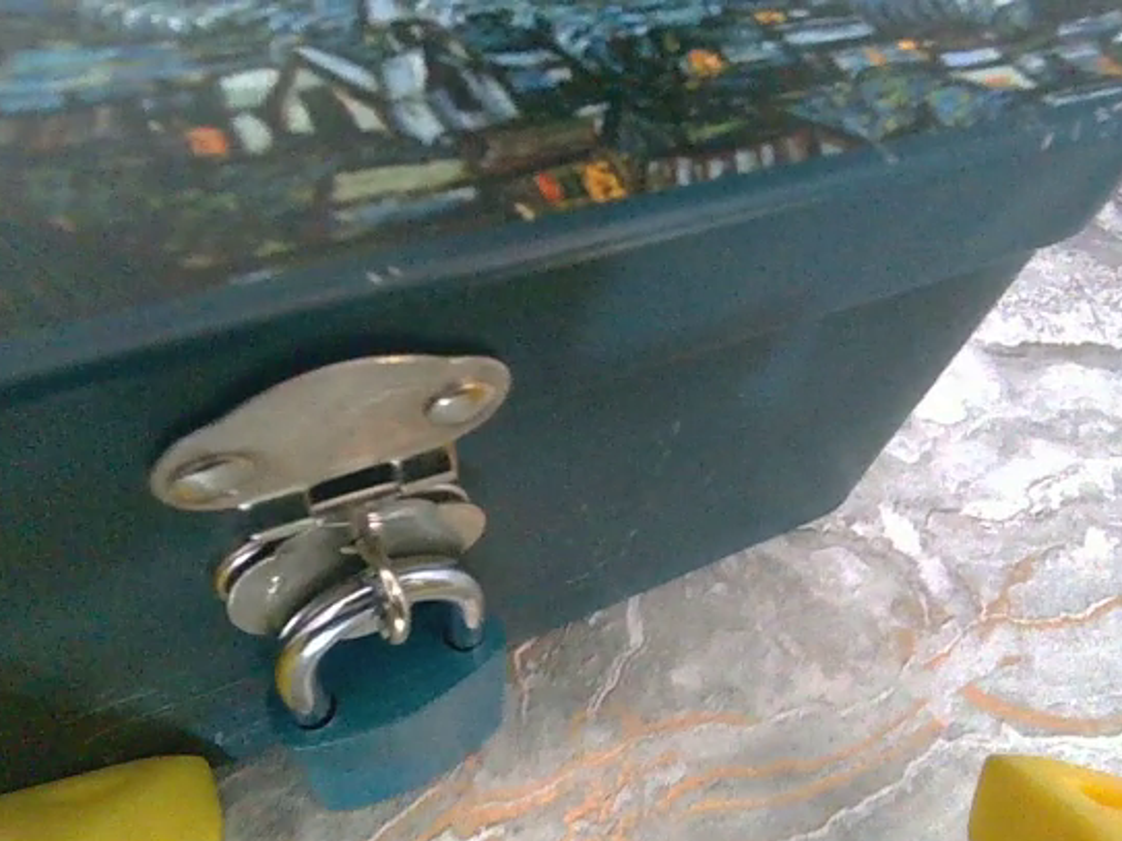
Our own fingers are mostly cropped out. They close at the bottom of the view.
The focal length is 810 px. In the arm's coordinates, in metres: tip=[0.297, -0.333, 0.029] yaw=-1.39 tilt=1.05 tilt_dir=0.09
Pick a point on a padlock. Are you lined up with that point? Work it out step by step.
Padlock: pixel (395, 720)
Where the gripper would land if lowered vertically: (579, 823)
Error right in the picture ≈ -0.023 m
Error up in the picture ≈ 0.004 m
Picture right, in the arm's axes = (cos(yaw), sin(yaw)) = (cos(-1.39), sin(-1.39)) = (0.180, -0.984)
Picture up, in the arm's axes = (-sin(yaw), cos(yaw)) = (0.984, 0.180)
Move = error right × picture right + error up × picture up = -0.023 × (0.180, -0.984) + 0.004 × (0.984, 0.180) = (0.000, 0.023) m
Target = tip + move = (0.297, -0.333) + (0.000, 0.023) = (0.297, -0.310) m
Distance to move = √(0.000² + 0.023²) = 0.023 m
Lined up (within 0.02 m)? 0.023 ≥ 0.02, so no
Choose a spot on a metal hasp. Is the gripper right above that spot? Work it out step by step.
Metal hasp: pixel (337, 441)
Where the gripper would land if lowered vertically: (579, 823)
Error right in the picture ≈ -0.026 m
Error up in the picture ≈ 0.011 m
Picture right, in the arm's axes = (cos(yaw), sin(yaw)) = (cos(-1.39), sin(-1.39)) = (0.180, -0.984)
Picture up, in the arm's axes = (-sin(yaw), cos(yaw)) = (0.984, 0.180)
Move = error right × picture right + error up × picture up = -0.026 × (0.180, -0.984) + 0.011 × (0.984, 0.180) = (0.006, 0.028) m
Target = tip + move = (0.297, -0.333) + (0.006, 0.028) = (0.303, -0.305) m
Distance to move = √(0.006² + 0.028²) = 0.029 m
Lined up (within 0.02 m)? 0.029 ≥ 0.02, so no
